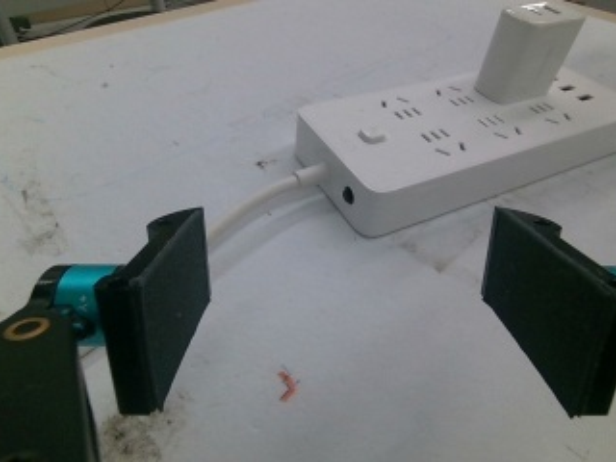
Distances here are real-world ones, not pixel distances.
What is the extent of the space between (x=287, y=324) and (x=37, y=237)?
0.419ft

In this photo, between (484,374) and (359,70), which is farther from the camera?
(359,70)

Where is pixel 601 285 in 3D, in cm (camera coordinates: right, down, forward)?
(5.2, 1.0, 7.3)

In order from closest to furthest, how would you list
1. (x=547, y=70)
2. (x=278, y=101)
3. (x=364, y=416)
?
(x=364, y=416), (x=547, y=70), (x=278, y=101)

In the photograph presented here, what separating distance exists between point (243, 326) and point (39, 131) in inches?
7.74

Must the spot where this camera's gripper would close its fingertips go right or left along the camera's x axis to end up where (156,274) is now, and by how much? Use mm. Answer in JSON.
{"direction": "left", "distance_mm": 39}

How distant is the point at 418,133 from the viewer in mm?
227

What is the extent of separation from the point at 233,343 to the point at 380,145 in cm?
12.4

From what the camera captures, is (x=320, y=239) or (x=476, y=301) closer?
(x=476, y=301)

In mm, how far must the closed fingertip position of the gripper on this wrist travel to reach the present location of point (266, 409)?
67

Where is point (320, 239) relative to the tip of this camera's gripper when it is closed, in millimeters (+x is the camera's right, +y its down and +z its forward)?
(-5, -2, 93)

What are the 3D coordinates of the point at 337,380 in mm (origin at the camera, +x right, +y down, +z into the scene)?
(11, 54, 151)

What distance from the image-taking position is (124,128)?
267 millimetres

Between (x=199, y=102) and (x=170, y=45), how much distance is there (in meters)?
0.108

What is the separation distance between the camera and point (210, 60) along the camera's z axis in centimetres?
34.7

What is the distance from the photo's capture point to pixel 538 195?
9.53 inches

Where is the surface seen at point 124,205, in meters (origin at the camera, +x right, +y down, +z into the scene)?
(-0.096, -0.013, 0.216)

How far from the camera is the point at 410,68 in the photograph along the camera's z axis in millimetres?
366

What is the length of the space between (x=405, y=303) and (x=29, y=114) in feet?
0.873

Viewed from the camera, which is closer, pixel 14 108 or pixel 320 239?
pixel 320 239

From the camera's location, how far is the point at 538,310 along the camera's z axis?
9.0 cm

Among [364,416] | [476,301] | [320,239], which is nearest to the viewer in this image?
[364,416]

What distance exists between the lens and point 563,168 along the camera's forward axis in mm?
254

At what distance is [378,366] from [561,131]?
0.181 m

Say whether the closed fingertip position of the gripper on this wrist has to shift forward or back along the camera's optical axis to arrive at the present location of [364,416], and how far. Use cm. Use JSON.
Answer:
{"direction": "forward", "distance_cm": 2.9}

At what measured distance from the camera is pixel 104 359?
0.149m

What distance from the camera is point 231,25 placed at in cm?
40.6
